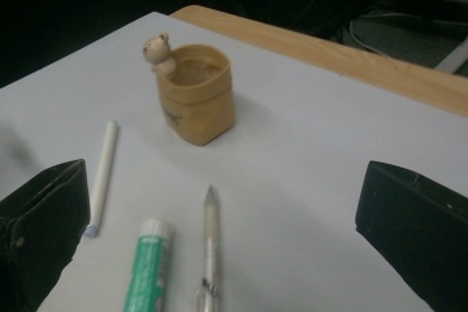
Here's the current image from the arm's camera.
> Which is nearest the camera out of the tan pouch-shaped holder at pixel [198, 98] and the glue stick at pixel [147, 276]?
glue stick
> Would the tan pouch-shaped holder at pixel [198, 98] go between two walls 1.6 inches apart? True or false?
false
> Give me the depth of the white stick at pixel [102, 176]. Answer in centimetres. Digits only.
28.4
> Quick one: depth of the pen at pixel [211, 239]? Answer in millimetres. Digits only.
229
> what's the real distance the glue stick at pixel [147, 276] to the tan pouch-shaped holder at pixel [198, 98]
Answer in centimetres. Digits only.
15.2
